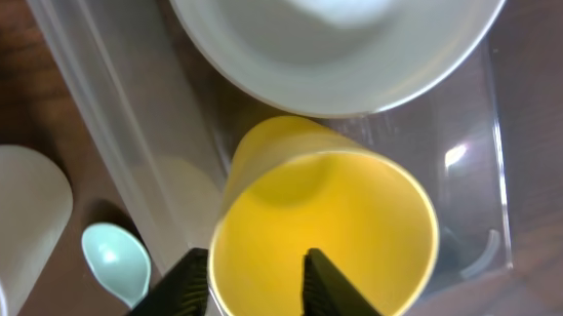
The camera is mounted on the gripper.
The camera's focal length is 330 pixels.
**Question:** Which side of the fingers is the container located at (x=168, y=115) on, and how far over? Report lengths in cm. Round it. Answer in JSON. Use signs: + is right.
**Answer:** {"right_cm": -4}

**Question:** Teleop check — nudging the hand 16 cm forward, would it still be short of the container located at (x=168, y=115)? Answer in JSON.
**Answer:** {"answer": false}

